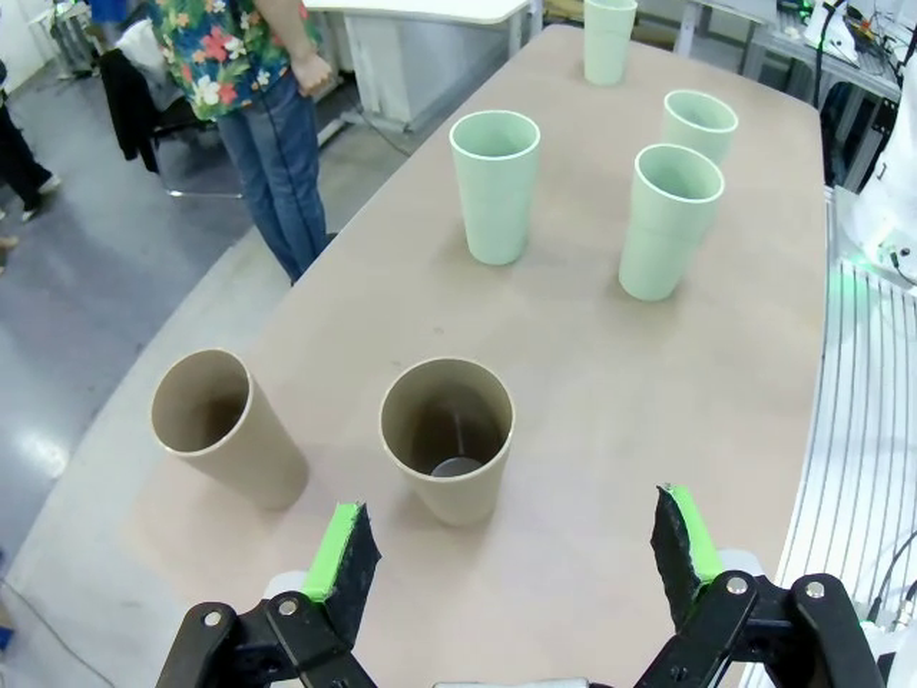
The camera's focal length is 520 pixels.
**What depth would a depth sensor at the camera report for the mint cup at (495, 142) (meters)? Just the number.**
0.516

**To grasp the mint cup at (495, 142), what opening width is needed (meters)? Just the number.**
0.075

